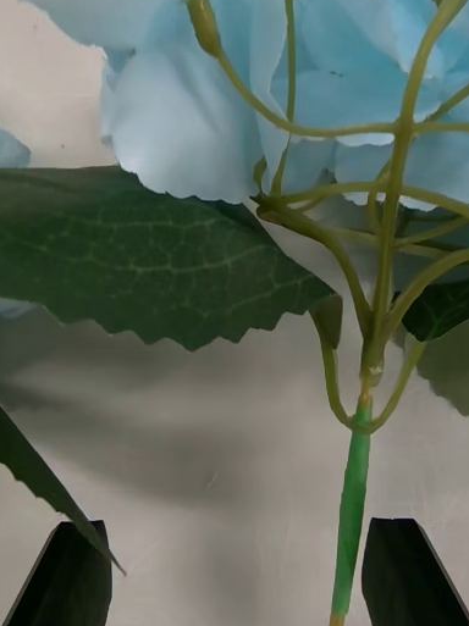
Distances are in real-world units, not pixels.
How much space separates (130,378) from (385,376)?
0.07 meters

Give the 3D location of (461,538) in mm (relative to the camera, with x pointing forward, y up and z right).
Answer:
(135, -62, 63)

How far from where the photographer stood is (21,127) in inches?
5.47

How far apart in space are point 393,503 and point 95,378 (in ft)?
0.30

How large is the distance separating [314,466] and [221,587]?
1.69 inches

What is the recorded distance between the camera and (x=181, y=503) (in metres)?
0.14

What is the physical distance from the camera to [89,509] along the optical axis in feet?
0.45

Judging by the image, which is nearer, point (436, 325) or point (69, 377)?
point (436, 325)

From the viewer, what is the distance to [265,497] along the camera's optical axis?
0.447ft

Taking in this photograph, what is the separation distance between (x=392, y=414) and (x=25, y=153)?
12.1 centimetres

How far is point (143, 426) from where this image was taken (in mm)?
137

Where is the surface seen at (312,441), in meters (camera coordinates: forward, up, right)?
(0.136, -0.036, 0.022)

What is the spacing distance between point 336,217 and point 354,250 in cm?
1.1

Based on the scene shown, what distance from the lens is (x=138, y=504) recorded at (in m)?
0.14

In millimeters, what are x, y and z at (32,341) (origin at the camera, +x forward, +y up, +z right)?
(139, -8, -59)

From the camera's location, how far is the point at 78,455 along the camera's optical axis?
0.14 meters

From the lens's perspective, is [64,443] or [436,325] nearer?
[436,325]

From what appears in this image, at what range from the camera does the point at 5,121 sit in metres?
0.14

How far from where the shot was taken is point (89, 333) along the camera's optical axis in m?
0.14

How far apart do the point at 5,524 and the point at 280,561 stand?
7.9 centimetres
